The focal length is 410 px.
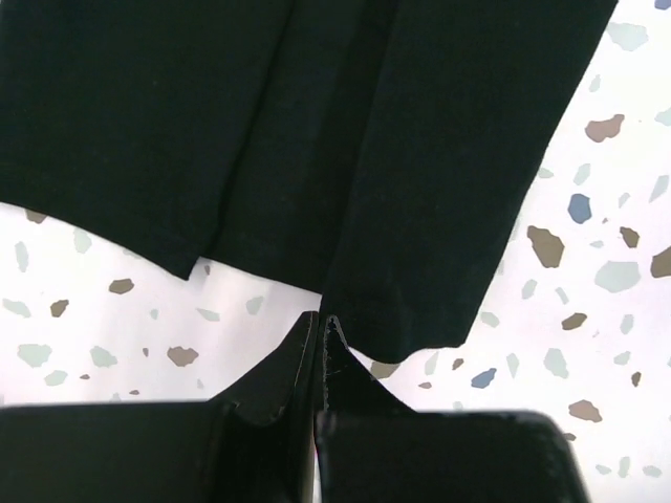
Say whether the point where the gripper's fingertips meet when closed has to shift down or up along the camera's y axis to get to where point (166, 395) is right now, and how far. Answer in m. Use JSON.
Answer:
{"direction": "down", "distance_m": 0.056}

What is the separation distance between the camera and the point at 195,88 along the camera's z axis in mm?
200

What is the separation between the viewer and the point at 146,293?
221 mm

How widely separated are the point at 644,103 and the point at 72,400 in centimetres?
34.6

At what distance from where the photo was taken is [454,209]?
194 millimetres

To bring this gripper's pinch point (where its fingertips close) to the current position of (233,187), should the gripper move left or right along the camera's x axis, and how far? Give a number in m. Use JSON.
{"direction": "left", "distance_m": 0.048}

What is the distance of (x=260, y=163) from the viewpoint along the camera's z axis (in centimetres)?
20.8

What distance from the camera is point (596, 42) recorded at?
19.1cm

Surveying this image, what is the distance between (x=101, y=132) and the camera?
8.02 inches

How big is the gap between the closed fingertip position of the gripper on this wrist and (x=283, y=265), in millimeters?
75

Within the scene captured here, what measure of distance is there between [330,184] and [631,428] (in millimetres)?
222

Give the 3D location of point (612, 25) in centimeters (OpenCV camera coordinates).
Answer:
(13.0, -11.0, 19.4)

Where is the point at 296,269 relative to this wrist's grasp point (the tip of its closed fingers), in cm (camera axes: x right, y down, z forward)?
(-1.6, -1.6, 6.9)

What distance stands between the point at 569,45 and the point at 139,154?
0.700 feet

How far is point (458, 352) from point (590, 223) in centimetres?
9.7

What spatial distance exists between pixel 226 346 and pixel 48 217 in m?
0.116

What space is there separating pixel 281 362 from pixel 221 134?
0.144 meters

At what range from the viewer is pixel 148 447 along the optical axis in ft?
0.102

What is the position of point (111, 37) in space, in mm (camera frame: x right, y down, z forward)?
(-112, -106, 196)

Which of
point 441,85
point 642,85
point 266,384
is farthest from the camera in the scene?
point 642,85

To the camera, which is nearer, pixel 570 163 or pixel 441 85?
pixel 441 85

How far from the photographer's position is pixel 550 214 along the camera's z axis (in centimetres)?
21.1

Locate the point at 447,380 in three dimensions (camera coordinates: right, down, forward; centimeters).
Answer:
(5.9, 7.1, 22.9)

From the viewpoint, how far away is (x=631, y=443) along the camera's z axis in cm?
23.6

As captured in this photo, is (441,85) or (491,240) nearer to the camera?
(441,85)

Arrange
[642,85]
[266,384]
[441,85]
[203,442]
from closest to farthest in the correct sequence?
[203,442] → [266,384] → [441,85] → [642,85]

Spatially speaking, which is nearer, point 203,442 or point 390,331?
point 203,442
